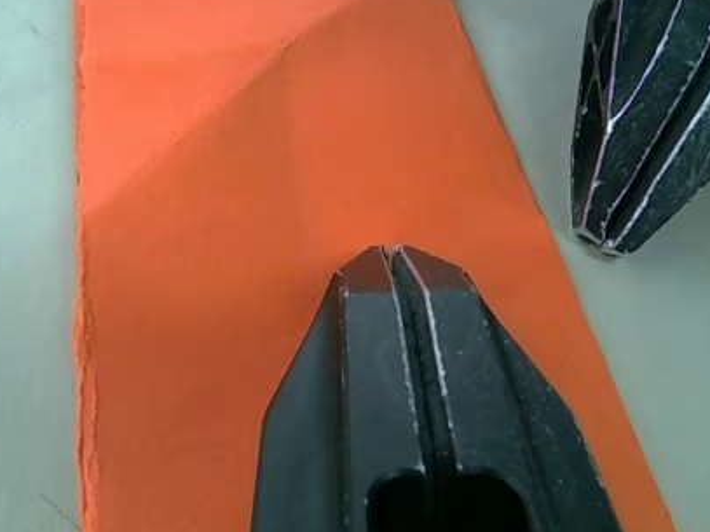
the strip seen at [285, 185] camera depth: 105 millimeters
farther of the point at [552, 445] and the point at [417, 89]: the point at [417, 89]
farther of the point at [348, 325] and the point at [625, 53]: the point at [625, 53]
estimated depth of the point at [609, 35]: 103 millimeters
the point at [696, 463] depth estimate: 95 millimeters
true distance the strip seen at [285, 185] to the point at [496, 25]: 57 millimeters
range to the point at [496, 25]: 131 millimeters
